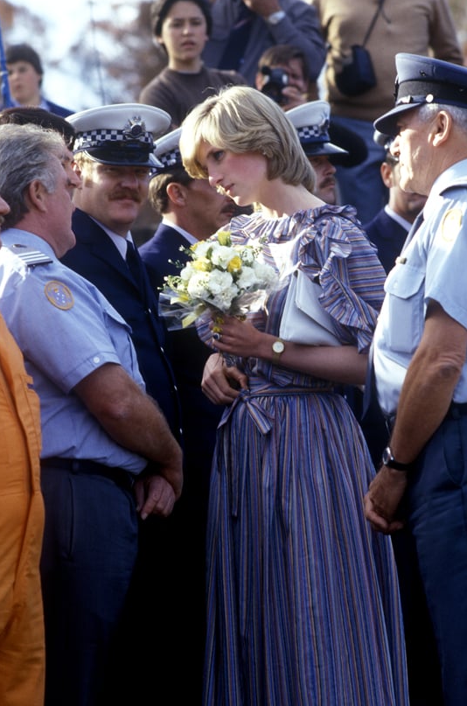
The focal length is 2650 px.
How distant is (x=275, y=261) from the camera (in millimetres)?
9028

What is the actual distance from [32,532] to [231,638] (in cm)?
181

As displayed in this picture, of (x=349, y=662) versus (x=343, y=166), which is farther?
(x=343, y=166)

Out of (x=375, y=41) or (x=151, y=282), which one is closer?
(x=151, y=282)

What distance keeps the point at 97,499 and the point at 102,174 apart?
2.22 metres

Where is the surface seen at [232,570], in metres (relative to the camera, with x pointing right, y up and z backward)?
(0.00, -0.74, -8.95)

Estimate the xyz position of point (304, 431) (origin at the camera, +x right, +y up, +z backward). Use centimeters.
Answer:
(24, -26, -887)

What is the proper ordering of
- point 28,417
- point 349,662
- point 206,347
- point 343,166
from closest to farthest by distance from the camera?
point 28,417 → point 349,662 → point 206,347 → point 343,166

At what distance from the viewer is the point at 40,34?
5439cm

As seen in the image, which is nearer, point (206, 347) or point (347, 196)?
point (206, 347)

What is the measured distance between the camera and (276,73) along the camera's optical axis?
14535mm

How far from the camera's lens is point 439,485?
7336 mm

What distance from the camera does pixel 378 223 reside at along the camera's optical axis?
12.0 meters

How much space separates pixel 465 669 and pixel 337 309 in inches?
72.1

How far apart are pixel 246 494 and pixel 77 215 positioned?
131 centimetres

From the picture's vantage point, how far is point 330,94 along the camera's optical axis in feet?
52.1

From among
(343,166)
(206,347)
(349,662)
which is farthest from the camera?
(343,166)

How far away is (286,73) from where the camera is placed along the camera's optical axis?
14605mm

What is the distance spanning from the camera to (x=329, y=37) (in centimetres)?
1620

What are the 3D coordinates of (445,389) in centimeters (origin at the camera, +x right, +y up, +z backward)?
(57, -10, -716)

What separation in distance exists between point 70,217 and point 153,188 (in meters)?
2.67

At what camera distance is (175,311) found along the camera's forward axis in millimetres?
9284

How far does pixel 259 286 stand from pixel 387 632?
1244 millimetres
